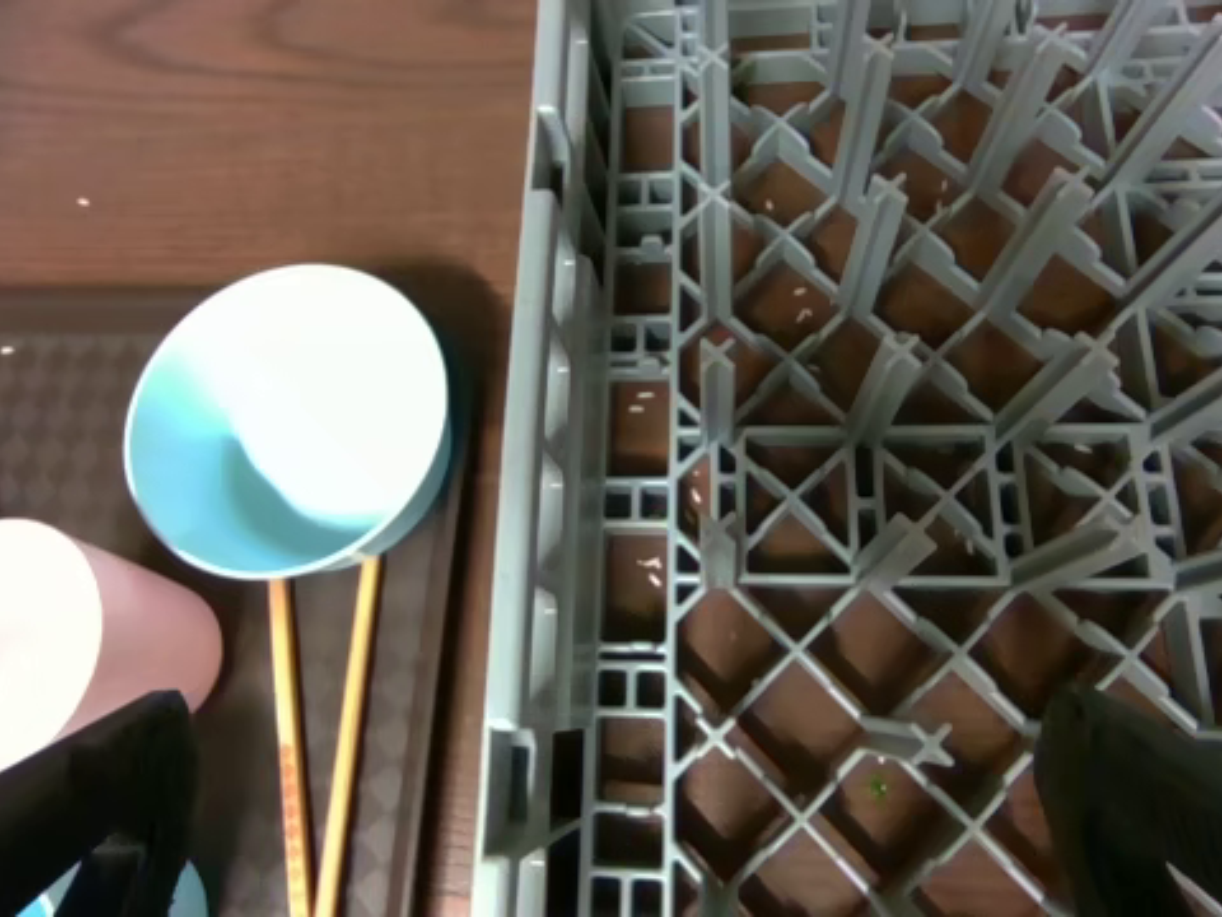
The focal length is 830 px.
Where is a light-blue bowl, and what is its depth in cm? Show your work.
Position in the image: (288, 408)
Edges: (128, 422), (446, 422)
Size in pixels = 446 - 128 = 318 px
Actual size ≈ 11.7 cm
Depth = focal length · actual size / size in pixels = 830 · 11.7 / 318 = 30.5 cm
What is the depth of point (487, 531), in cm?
32.7
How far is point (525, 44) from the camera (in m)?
0.398
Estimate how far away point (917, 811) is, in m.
0.278
